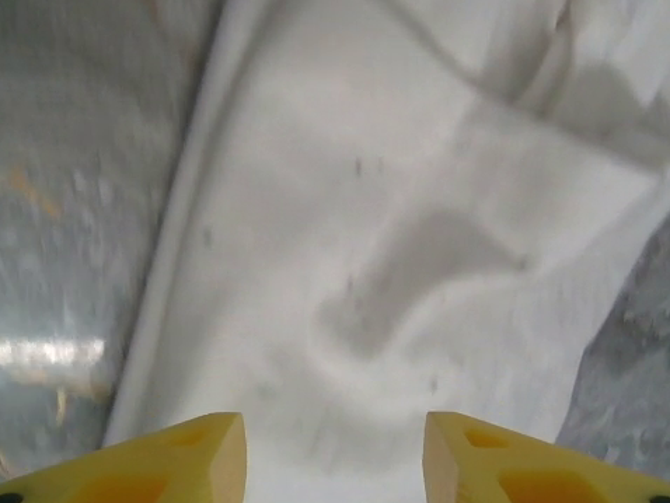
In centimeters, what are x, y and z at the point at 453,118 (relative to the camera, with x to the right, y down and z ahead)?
(3.7, -4.2, 17.2)

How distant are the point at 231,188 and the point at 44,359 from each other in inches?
2.55

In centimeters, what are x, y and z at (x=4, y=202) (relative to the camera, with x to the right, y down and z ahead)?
(-7.2, -1.1, 11.8)

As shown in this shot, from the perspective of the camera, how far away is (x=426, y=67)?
16.3cm

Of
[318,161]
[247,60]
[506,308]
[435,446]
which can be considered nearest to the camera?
[435,446]

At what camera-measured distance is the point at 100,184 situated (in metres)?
0.13

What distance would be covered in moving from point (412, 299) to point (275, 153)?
6.6cm

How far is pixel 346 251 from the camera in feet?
0.55

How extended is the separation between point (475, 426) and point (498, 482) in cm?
1.6

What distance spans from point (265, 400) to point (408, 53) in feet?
0.36

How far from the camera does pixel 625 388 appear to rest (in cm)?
37.6

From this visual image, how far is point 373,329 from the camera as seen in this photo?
0.579 feet

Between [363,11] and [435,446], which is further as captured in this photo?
[363,11]

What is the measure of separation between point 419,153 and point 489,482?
0.387 ft

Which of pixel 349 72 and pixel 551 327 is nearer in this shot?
pixel 349 72

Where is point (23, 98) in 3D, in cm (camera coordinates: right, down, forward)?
(-6.4, -3.2, 11.1)

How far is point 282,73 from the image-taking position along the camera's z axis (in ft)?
0.46

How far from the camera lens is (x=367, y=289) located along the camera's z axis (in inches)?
6.81

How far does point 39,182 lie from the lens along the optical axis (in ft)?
0.39

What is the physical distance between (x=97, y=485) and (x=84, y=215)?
0.07 meters

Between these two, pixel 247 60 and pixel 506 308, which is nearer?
pixel 247 60

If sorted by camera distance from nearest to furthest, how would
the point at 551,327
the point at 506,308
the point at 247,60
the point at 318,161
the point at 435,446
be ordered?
the point at 435,446, the point at 247,60, the point at 318,161, the point at 506,308, the point at 551,327

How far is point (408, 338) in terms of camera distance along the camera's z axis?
7.18 inches
